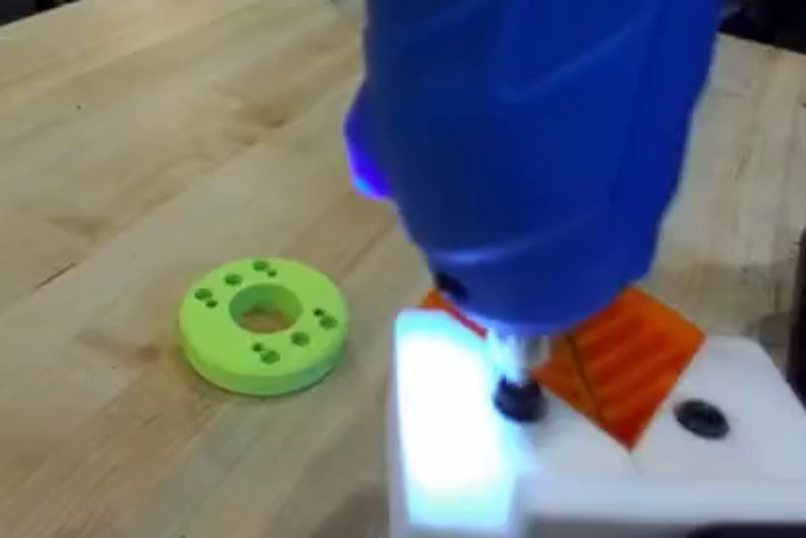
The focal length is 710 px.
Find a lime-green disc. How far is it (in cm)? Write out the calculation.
Location: (263, 312)
Edge pixels: (180, 326), (347, 326)
Size in the image = 347 - 180 = 167 px
Physical size ≈ 8.6 cm
Distance = focal length · physical size / size in the image = 710 · 8.6 / 167 = 36.6 cm
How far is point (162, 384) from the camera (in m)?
0.356
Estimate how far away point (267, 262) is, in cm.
40.6
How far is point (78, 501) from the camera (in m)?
0.303
